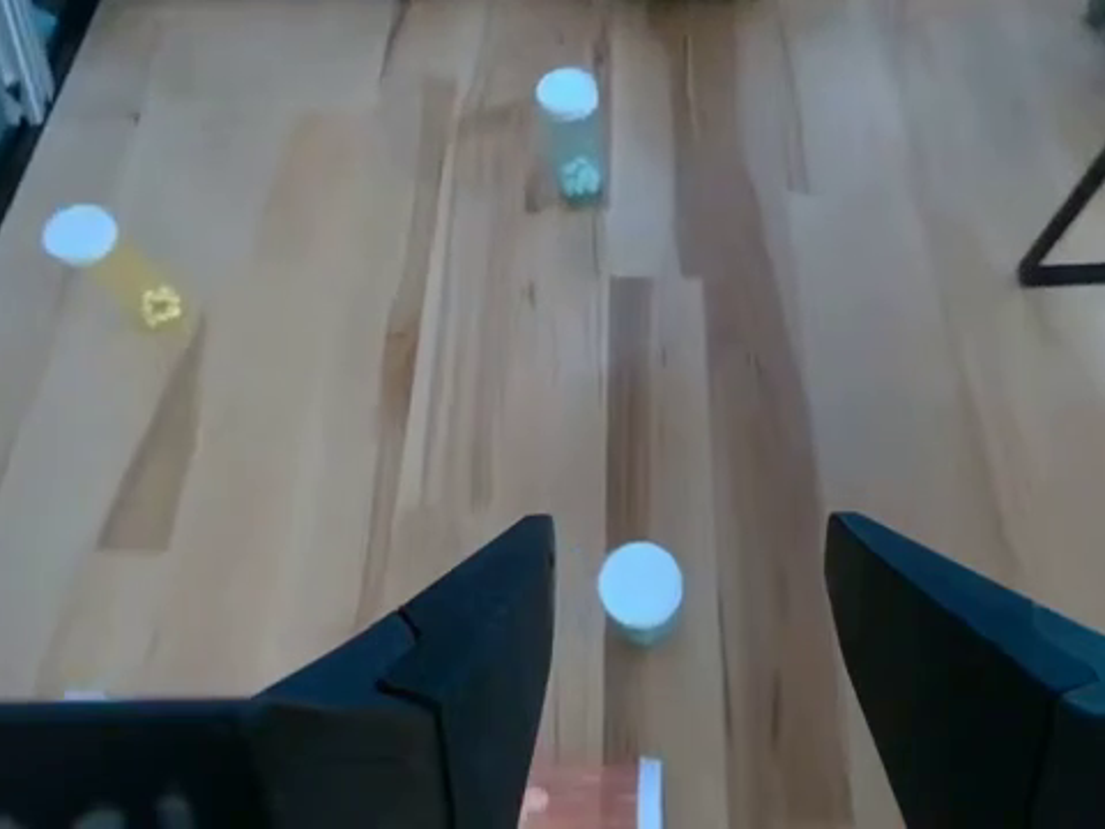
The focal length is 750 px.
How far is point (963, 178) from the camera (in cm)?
37.3
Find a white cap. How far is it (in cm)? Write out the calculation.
Location: (567, 95)
Opposite edges: (537, 94), (597, 94)
Apparent size = 597 − 537 = 60 px
Real size ≈ 2.6 cm
Depth = focal length × real size ÷ apparent size = 750 × 2.6 ÷ 60 = 32.5 cm
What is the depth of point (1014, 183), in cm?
37.0
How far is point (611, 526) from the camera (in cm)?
30.5
